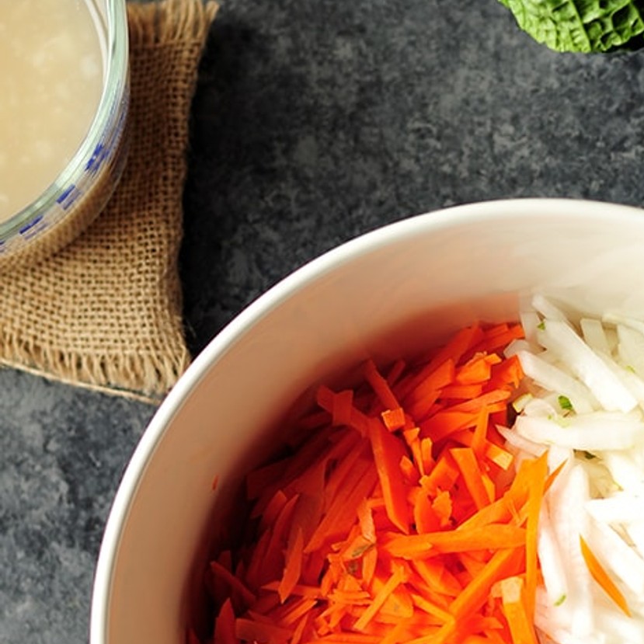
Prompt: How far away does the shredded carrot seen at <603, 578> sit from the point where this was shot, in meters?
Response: 0.496 m

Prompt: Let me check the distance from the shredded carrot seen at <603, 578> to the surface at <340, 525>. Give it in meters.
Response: 0.063 m

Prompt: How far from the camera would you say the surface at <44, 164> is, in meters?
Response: 0.545 m

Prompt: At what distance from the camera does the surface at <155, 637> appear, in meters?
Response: 0.490 m

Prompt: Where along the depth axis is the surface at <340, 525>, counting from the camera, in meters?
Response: 0.504 m

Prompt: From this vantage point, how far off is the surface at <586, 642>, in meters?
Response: 0.492 m

